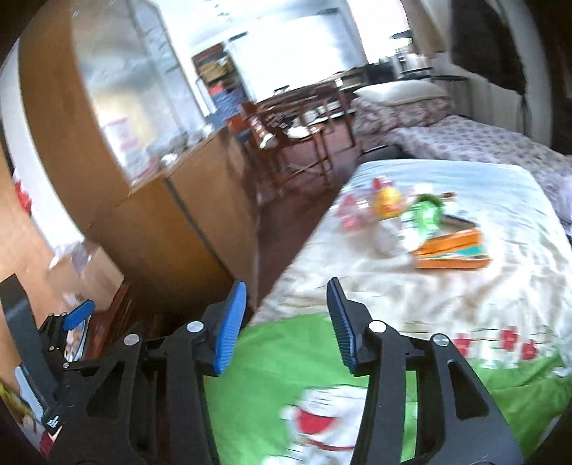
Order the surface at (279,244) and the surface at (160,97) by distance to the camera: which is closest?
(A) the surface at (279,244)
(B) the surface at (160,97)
B

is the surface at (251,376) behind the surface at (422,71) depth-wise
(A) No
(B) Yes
A

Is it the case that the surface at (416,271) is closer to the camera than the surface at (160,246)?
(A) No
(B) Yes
B

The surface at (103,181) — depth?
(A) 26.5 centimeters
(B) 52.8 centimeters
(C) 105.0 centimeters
B

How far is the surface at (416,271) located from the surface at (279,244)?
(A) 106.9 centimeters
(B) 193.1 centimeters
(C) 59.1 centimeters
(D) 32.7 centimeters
A

